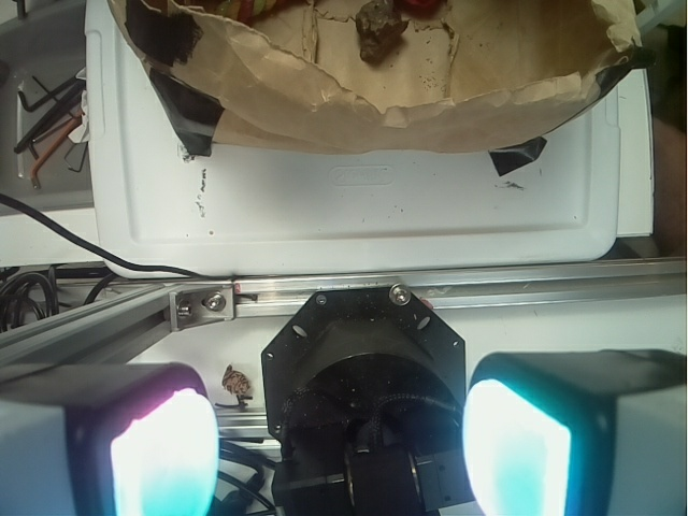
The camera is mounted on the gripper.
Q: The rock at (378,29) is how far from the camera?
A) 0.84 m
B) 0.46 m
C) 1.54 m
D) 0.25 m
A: D
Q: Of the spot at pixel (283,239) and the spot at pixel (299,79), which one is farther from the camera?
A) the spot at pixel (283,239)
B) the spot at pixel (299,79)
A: A
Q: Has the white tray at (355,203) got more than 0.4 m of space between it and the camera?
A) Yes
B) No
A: B
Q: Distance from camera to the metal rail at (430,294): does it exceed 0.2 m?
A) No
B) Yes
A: B
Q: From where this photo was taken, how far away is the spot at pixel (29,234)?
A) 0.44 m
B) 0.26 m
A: B
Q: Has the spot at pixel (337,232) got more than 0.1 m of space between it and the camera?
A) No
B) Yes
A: B
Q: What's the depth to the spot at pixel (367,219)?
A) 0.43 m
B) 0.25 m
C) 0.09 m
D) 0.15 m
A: B
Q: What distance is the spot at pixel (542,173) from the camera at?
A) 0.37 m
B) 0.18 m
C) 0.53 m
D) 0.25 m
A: D
